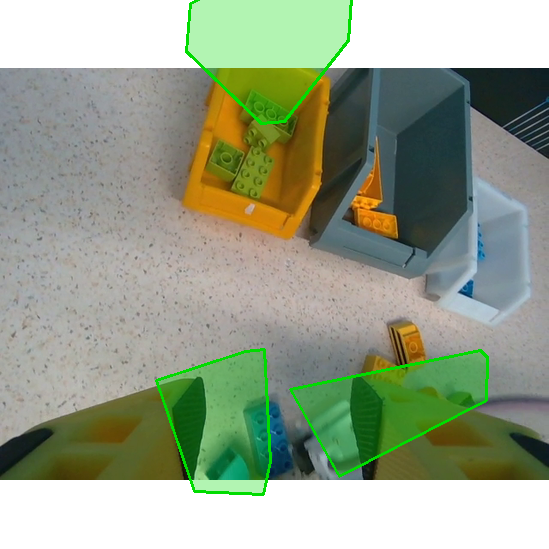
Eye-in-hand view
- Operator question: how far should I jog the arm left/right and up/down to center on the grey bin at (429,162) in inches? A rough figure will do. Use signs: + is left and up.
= [-8, 0]
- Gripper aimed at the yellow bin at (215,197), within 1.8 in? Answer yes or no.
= No
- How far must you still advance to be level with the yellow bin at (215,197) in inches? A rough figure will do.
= 10
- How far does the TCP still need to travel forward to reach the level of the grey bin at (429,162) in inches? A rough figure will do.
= 15
